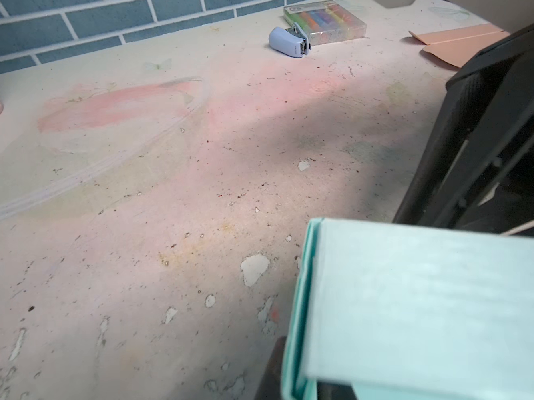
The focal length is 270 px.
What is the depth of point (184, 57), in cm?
40.8
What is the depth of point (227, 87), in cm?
34.7
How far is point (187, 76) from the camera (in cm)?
36.9
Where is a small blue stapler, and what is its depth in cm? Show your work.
Location: (289, 40)
Edges: (272, 30), (310, 47)
Size in the image = sqrt((310 - 272)^2 + (47 - 30)^2) = 42 px
True size: about 6.2 cm
Distance from the camera = focal length * true size / size in the image = 270 * 6.2 / 42 = 39.9 cm
